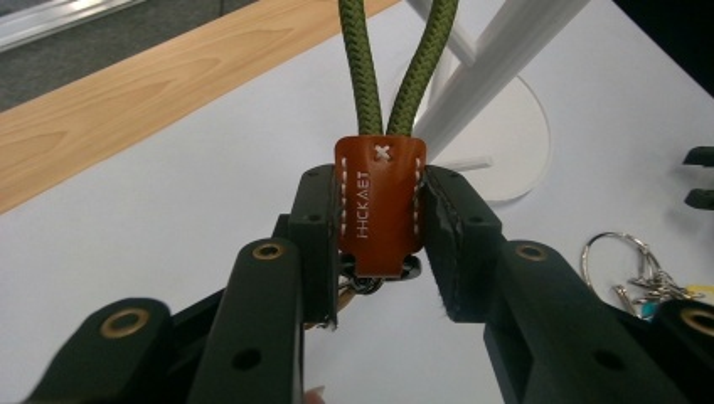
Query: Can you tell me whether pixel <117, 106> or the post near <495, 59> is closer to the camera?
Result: the post near <495, 59>
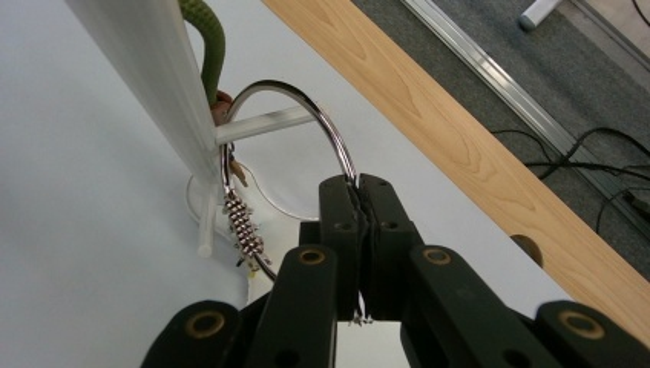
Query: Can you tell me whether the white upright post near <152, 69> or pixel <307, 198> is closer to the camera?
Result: the white upright post near <152, 69>
